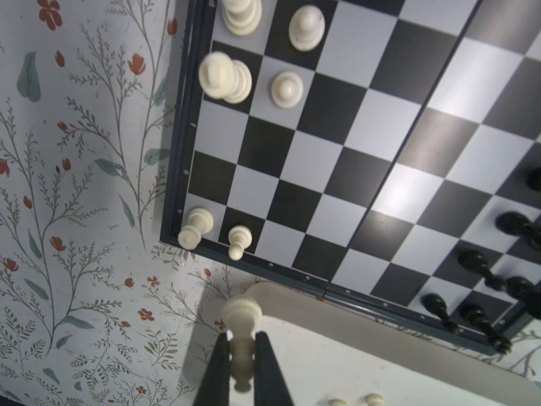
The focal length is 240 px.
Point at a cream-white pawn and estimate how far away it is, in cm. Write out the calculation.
Position in the image: (307, 22)
Edge pixels: (289, 28), (324, 28)
Size in the image = 324 - 289 = 35 px
True size ≈ 1.6 cm
Depth = focal length · true size / size in the image = 240 · 1.6 / 35 = 11.0 cm
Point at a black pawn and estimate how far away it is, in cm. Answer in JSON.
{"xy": [434, 303], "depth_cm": 15.3}
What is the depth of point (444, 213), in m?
0.135
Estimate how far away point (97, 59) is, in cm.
15.4
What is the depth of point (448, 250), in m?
0.143
